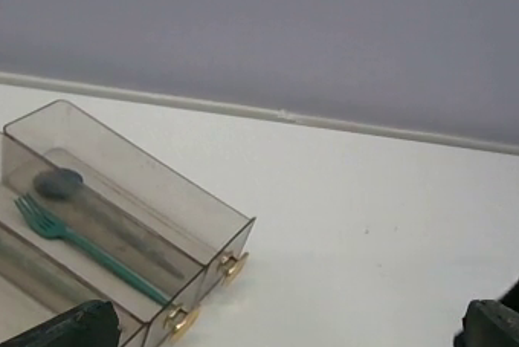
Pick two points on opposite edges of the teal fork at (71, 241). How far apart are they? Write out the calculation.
Real size ≈ 14.6 cm
Edge pixels: (15, 201), (144, 294)
Apparent size = √((144 − 15)² + (294 − 201)²) = 159 px
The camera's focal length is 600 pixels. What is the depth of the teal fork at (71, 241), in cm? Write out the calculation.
Depth = focal length × real size ÷ apparent size = 600 × 14.6 ÷ 159 = 55.1 cm
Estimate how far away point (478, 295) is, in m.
0.695
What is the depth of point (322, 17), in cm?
72.8
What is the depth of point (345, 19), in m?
0.738
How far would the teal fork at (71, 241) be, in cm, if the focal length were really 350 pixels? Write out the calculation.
Depth = focal length × real size ÷ apparent size = 350 × 14.6 ÷ 159 = 32.1 cm
